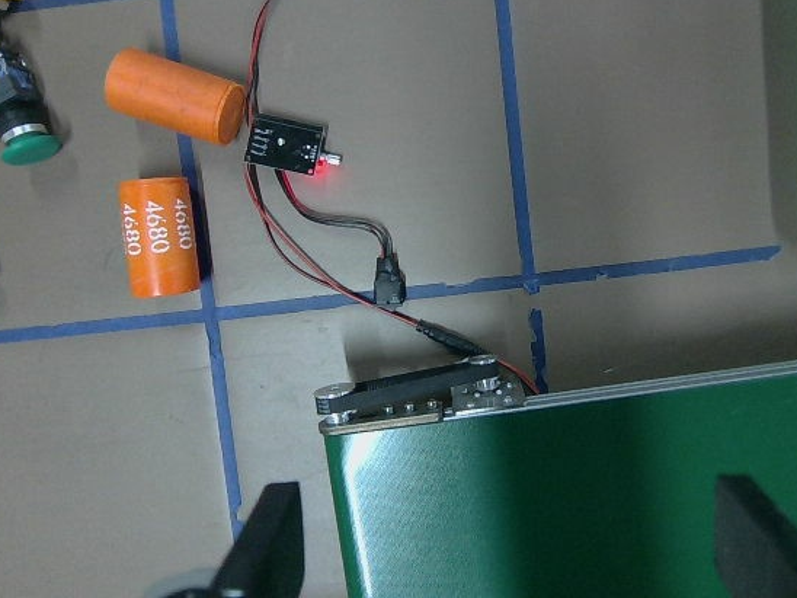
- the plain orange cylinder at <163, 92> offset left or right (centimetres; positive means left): +20.3
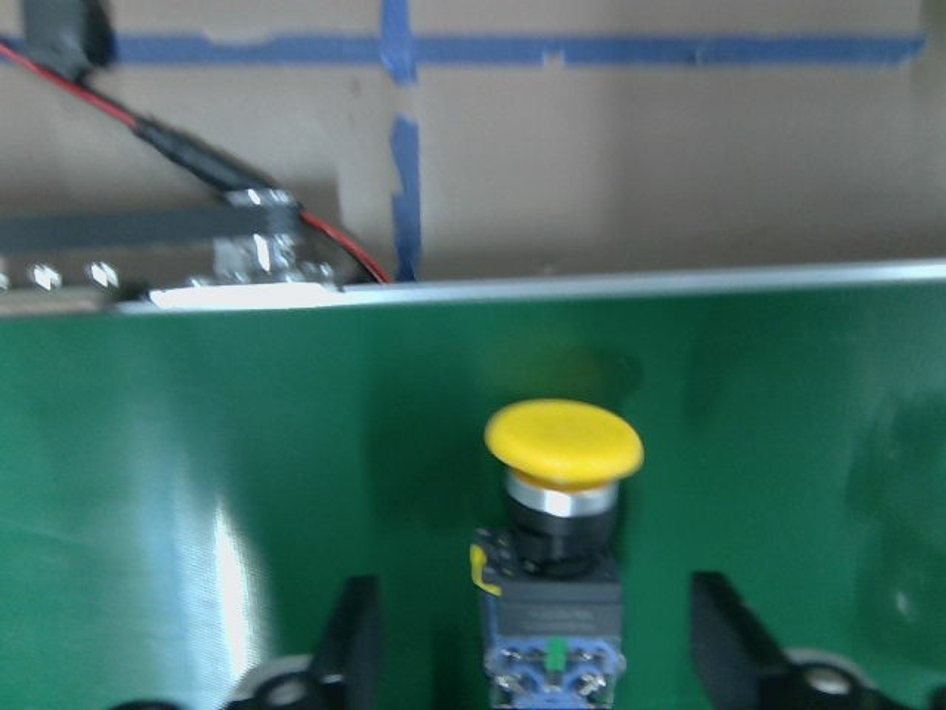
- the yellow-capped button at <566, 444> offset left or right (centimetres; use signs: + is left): -1.1
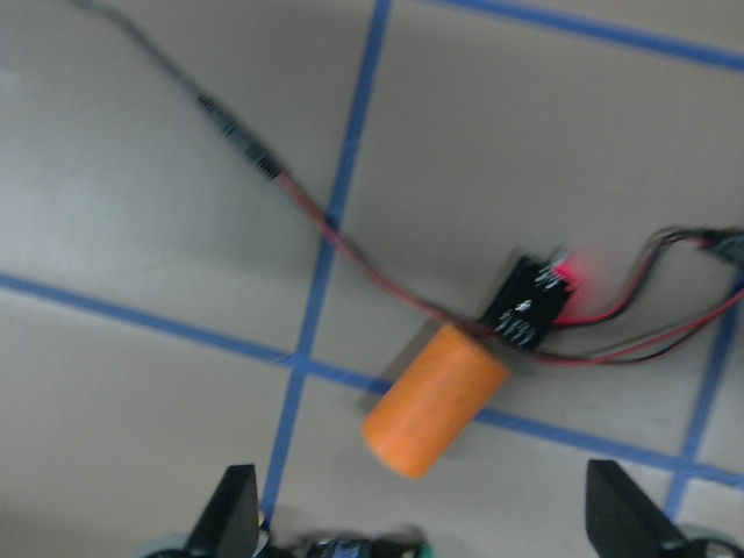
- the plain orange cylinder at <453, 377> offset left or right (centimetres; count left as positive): -2.7
